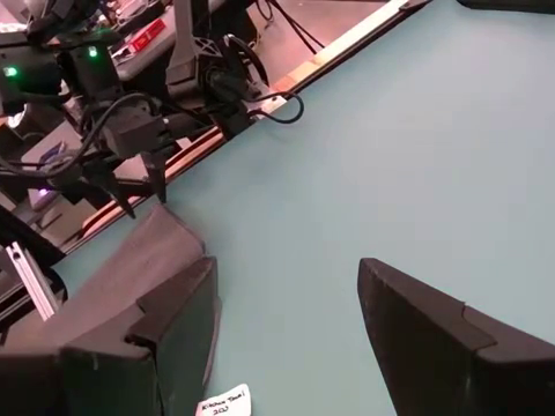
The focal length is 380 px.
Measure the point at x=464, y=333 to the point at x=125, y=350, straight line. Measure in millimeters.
56

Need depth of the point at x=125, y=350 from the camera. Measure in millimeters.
54

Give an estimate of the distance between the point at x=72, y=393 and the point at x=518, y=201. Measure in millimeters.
354

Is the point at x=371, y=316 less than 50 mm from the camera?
no

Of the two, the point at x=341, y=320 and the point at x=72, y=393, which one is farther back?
point at x=341, y=320

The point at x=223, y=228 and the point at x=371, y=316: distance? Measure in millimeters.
408

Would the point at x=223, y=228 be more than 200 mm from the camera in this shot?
yes

